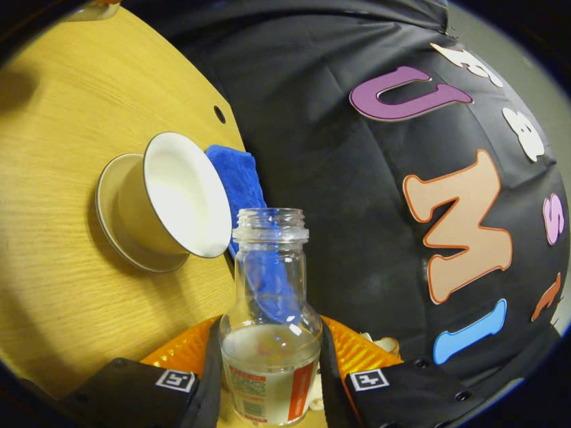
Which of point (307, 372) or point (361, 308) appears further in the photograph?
point (361, 308)

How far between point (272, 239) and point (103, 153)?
5.18 inches

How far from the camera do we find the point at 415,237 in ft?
1.402

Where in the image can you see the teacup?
[180,195]

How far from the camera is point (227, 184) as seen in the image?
0.357 metres

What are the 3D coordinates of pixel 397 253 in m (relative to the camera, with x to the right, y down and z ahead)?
(0.252, 0.098, 0.438)

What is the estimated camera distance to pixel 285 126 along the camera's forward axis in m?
0.542

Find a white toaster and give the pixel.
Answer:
[382, 345]

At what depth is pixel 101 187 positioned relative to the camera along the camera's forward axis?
79 mm

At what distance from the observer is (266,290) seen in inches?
3.92

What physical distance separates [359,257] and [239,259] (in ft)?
1.369

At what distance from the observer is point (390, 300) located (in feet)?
1.420

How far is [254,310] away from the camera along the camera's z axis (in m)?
0.096

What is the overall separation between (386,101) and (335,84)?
0.492 ft

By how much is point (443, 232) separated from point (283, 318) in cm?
47.5

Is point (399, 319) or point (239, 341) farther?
point (399, 319)

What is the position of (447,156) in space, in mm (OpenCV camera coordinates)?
(399, -165, 412)

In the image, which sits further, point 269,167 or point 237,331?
point 269,167

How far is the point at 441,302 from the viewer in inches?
15.37

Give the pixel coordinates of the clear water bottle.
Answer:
(271, 364)
